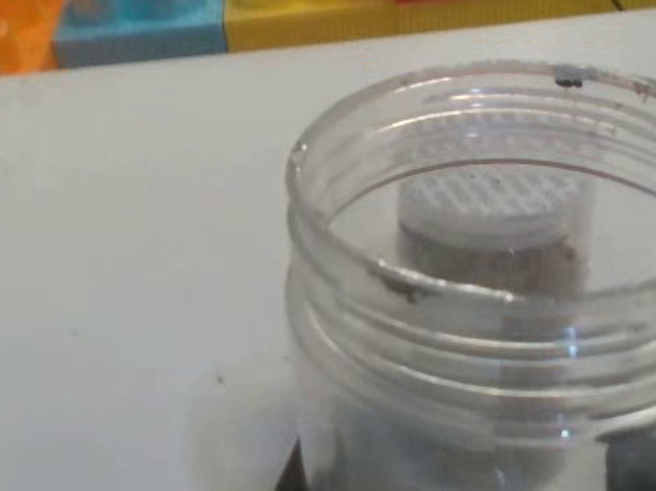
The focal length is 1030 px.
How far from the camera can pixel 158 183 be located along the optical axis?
1.736 ft

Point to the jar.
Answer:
[530, 339]

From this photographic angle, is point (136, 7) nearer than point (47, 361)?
No

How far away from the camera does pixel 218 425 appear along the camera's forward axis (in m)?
0.393

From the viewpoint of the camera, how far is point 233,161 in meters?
0.540

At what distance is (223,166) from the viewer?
53.7 cm

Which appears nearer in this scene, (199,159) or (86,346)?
(86,346)

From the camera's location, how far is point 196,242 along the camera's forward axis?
488 millimetres

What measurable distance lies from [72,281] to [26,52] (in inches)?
17.77

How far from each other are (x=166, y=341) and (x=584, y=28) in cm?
33.3

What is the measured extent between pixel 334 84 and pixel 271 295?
18.5 centimetres

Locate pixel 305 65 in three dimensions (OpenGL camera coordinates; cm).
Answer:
(-1.3, 10.6, -61.6)

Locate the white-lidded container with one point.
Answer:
[487,211]

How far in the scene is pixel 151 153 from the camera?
0.553 meters

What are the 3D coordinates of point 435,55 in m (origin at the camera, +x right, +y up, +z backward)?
(0.062, 0.111, -0.612)

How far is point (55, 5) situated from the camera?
929mm

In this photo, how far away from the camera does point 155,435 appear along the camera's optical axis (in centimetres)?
39.1

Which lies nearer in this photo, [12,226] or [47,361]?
[47,361]

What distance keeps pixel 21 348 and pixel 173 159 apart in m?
0.150
